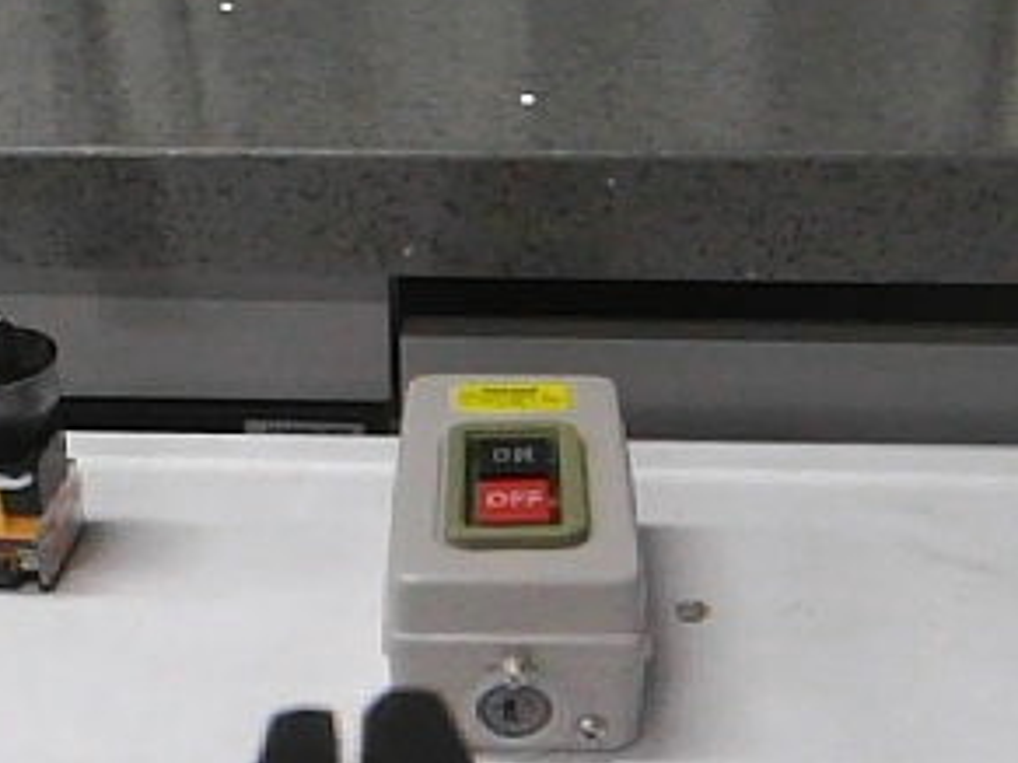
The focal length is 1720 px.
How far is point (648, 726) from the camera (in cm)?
40.5
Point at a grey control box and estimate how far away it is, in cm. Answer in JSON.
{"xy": [512, 575], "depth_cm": 37.6}
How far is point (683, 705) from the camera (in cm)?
41.2
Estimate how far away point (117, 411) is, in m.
0.55
